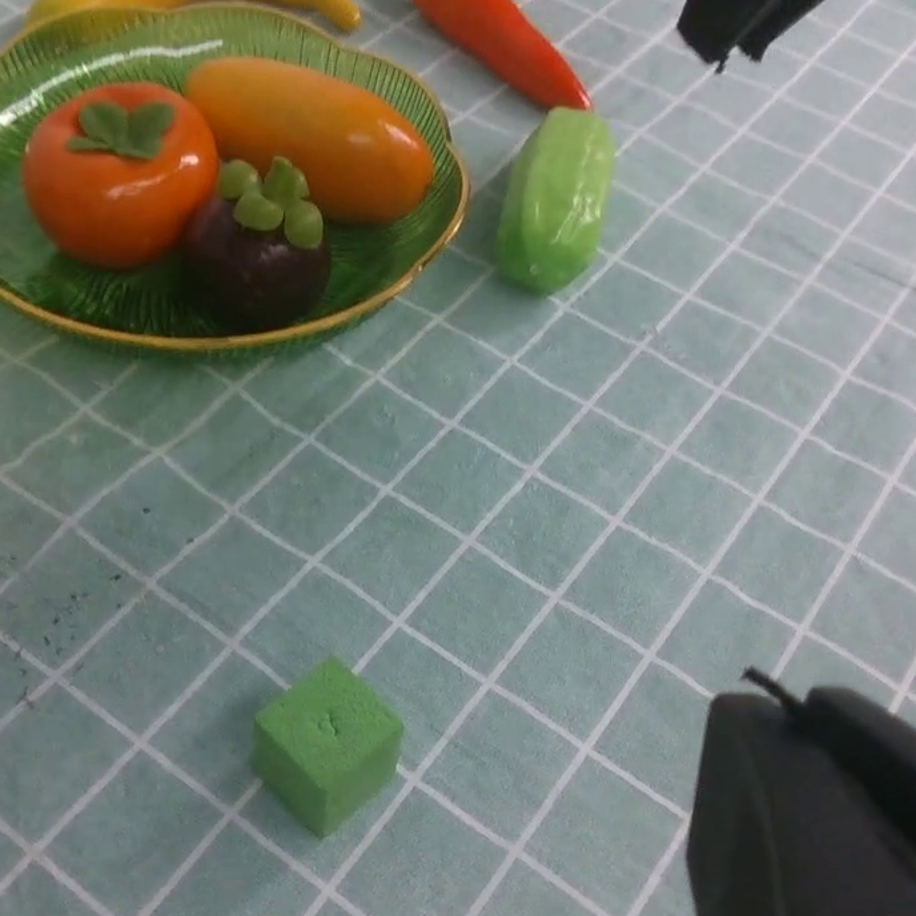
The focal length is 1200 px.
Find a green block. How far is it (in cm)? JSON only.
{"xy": [329, 732], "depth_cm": 37.5}
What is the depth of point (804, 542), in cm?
49.7
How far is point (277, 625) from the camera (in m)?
0.447
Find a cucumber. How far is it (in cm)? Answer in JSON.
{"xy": [566, 160], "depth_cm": 58.9}
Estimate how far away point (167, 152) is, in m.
0.517
